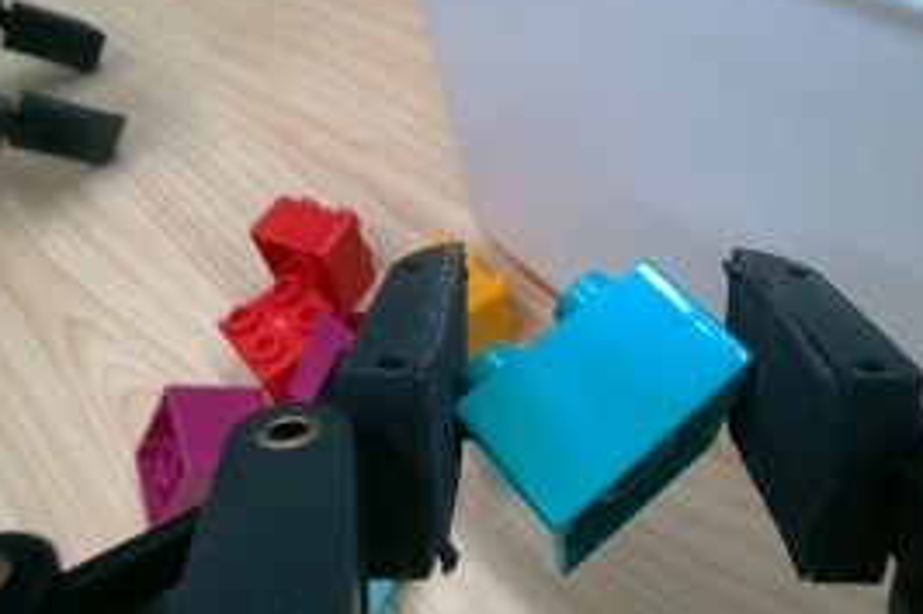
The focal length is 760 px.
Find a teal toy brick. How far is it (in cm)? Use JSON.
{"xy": [602, 397], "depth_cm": 8.9}
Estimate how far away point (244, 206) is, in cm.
30.4
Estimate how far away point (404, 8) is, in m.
0.387
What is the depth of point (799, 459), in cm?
8.0
